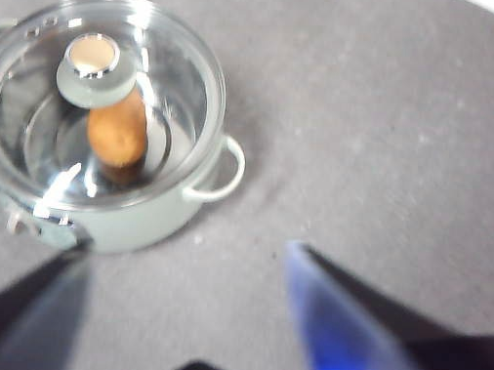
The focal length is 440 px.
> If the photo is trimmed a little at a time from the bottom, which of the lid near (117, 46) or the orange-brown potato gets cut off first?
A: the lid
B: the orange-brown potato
B
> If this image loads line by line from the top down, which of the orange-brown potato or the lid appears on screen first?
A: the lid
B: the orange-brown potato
A
